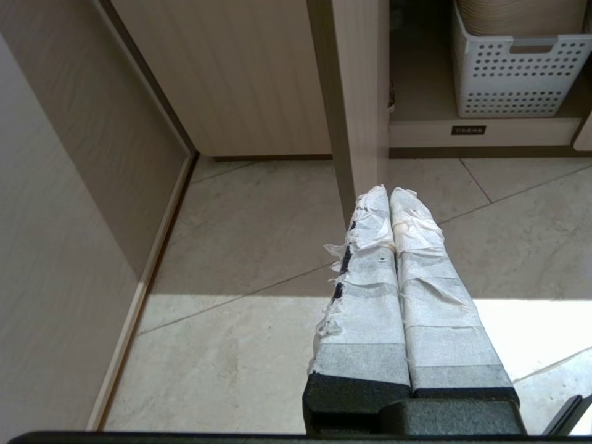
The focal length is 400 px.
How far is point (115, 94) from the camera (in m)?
0.695
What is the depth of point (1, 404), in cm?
49.1
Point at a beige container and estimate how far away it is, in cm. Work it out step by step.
Pixel: (485, 23)
Opposite edges: (462, 18), (583, 18)
Span in the image = 583 - 462 = 121 px
Actual span ≈ 23.0 cm
Distance from the camera = focal length · actual span / span in the image = 400 · 23.0 / 121 = 76.0 cm
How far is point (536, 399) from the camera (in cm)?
64.6
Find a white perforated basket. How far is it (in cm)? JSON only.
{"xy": [515, 82], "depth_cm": 80.7}
